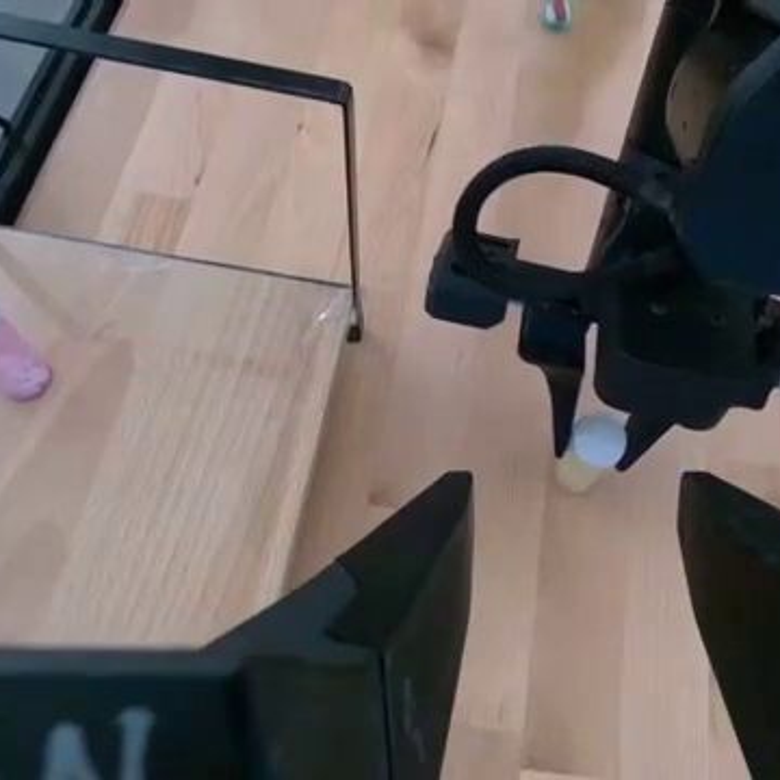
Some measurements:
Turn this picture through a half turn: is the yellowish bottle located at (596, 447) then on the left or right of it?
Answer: left
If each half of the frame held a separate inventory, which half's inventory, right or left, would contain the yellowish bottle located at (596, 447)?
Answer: right
